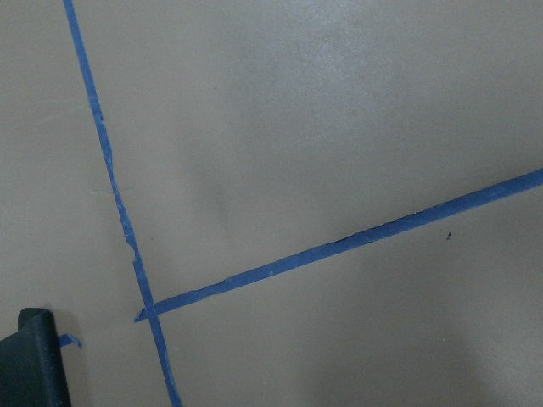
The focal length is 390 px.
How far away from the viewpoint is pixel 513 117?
26.5 cm

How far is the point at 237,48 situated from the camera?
327mm

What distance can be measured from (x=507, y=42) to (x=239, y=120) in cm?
20.1

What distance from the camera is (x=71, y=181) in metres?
0.370

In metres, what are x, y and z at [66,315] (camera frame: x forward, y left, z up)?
(0.364, 0.191, -0.106)

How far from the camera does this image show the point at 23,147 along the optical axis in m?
0.389

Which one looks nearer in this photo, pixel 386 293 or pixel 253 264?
pixel 386 293

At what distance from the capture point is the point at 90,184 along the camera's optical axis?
0.363 m

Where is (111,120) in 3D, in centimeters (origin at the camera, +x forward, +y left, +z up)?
(36.0, 14.8, 7.5)

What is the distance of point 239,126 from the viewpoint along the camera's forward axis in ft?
1.058

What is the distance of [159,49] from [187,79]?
4.1 centimetres

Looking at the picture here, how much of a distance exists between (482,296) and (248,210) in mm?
179

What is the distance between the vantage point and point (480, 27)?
10.78 inches

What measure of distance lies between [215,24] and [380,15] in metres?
0.136

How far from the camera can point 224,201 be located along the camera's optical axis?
1.061 feet

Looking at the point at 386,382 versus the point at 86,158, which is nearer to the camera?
the point at 386,382

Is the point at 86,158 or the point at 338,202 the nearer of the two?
the point at 338,202

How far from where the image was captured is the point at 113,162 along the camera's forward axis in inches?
14.05

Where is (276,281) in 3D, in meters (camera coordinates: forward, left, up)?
(0.308, -0.003, -0.062)

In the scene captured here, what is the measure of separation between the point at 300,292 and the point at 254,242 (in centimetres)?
5.4

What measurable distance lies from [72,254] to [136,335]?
0.098 m
